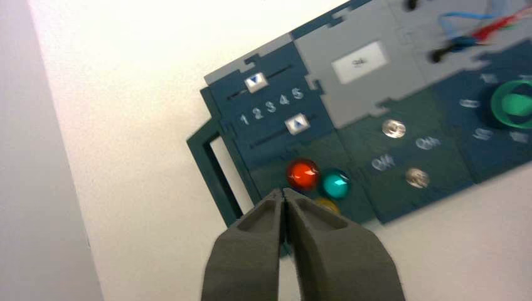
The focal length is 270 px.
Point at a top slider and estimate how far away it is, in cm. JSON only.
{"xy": [256, 82], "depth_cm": 27.3}
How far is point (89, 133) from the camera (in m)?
0.394
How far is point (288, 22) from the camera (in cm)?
35.6
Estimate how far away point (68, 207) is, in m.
0.394
